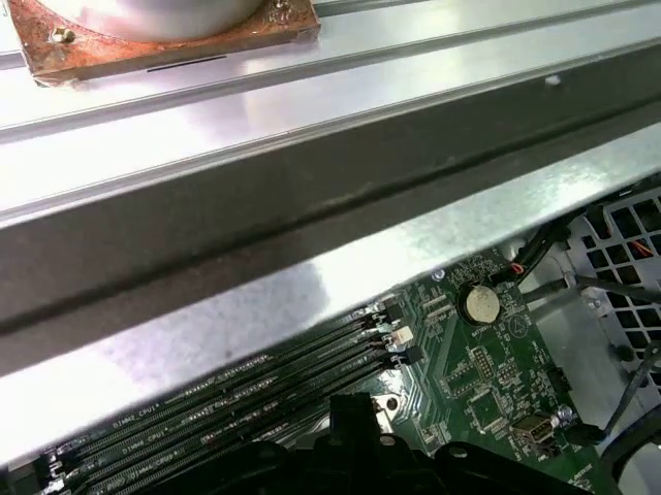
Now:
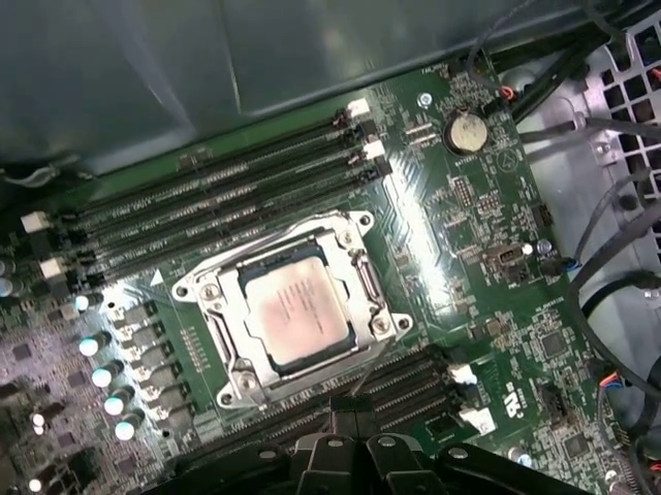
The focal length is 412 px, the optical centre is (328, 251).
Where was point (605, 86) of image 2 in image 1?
[588, 248]
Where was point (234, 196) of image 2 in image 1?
[255, 390]
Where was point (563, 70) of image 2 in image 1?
[550, 235]
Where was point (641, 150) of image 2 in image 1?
[631, 308]
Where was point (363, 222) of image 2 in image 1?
[390, 405]
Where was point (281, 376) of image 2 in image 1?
out of view
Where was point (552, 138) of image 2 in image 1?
[548, 296]
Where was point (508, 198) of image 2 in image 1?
[524, 364]
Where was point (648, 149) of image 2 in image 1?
[638, 308]
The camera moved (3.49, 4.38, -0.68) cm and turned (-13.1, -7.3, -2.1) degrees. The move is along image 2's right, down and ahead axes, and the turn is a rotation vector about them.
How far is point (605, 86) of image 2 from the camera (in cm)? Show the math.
In image 1: (588, 248)
Lens distortion: small
Corrected for the turn = (588, 248) rotated by (13.1, 7.3, 2.1) degrees = (679, 159)
Shift in x = 679 - 605 = 74 px
Pixels from centre = 679 - 328 = 351 px
Depth = (focal length · move right - pixels from centre · move ahead) / shift = (412 · 3.49 - 351 · (-0.68)) / 74 = (1437.88 - (-238.68)) / 74 = 1676.56 / 74 = 22.7 cm
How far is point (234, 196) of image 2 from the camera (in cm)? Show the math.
In image 1: (255, 390)
Lens distortion: small
Corrected for the turn = (255, 390) rotated by (13.1, 7.3, 2.1) degrees = (308, 288)
Shift in y = 288 - 196 = 92 px
Pixels from centre = 288 - 251 = 37 px
Depth = (focal length · move down - pixels from centre · move ahead) / shift = (412 · 4.38 - 37 · (-0.68)) / 92 = (1804.56 - (-25.16)) / 92 = 1829.72 / 92 = 19.9 cm
